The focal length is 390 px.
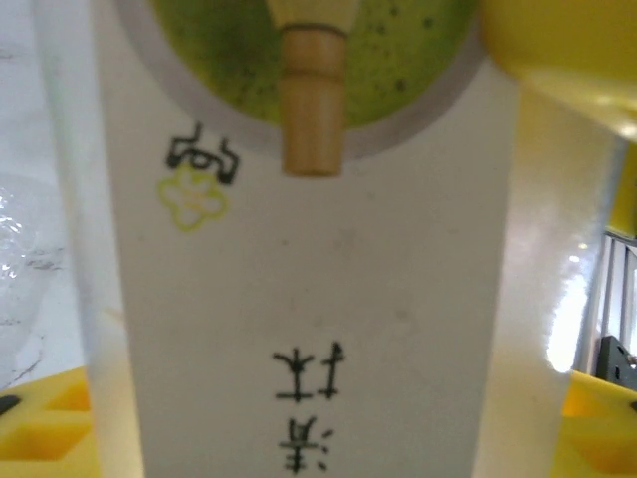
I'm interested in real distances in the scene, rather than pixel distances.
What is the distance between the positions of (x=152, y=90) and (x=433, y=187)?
32 mm

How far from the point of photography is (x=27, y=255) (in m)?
0.177

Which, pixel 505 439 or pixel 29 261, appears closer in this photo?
pixel 505 439

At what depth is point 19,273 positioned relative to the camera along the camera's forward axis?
173 mm

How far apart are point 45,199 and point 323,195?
0.657ft

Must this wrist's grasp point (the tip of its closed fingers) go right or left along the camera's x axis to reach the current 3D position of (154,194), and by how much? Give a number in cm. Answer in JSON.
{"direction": "left", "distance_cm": 1.9}

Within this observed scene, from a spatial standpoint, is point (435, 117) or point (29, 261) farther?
point (29, 261)

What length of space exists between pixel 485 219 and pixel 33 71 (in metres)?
0.262

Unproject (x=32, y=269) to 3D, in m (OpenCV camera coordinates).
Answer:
(-0.130, 0.015, 0.176)

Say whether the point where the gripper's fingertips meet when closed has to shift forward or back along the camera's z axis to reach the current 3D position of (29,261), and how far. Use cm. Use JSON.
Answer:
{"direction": "forward", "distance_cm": 8.1}

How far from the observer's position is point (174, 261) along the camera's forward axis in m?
0.043

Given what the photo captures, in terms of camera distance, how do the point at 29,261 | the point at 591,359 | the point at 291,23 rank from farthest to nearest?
the point at 591,359 > the point at 29,261 > the point at 291,23

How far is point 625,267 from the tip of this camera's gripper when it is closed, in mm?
605

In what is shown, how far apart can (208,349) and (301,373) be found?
0.011 m

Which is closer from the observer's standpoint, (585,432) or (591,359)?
(585,432)

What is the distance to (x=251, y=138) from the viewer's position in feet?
0.138

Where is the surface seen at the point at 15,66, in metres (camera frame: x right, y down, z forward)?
(-0.164, -0.093, 0.210)

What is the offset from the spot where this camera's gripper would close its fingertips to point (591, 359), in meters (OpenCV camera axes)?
(0.275, 0.094, 0.292)

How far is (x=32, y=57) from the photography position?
0.217 metres

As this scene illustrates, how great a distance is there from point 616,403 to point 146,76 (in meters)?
0.085

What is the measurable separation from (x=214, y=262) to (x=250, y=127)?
15 mm

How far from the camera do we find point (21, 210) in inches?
7.21

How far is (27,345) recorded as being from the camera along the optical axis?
164 mm

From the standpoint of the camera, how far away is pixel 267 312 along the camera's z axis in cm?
4.5

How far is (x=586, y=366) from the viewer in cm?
37.8

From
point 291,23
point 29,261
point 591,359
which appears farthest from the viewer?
point 591,359

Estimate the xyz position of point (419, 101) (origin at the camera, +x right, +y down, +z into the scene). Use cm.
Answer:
(1.1, -1.4, 4.1)
